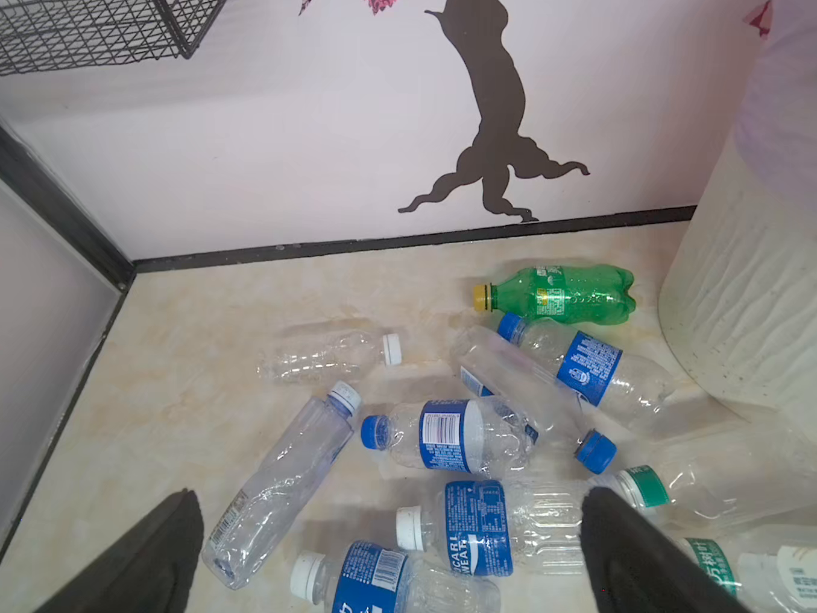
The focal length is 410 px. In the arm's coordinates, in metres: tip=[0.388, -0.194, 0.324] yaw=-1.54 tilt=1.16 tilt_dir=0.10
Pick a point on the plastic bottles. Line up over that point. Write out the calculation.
Plastic bottles: at (465, 441)
Spot straight below the gripper: (437, 599)
Gap right in the image ≈ 0.033 m
Gap up in the image ≈ 0.099 m
Image right, in the arm's axes = (cos(yaw), sin(yaw)) = (cos(-1.54), sin(-1.54)) = (0.031, -1.000)
Image up, in the arm's axes = (-sin(yaw), cos(yaw)) = (1.000, 0.031)
Move = gap right × image right + gap up × image up = 0.033 × (0.031, -1.000) + 0.099 × (1.000, 0.031) = (0.100, -0.030) m
Goal = tip + move = (0.388, -0.194) + (0.100, -0.030) = (0.488, -0.224) m
Distance to move = √(0.100² + (-0.030)²) = 0.104 m
Lined up before moving (within 0.02 m)? 0.104 ≥ 0.02, so no
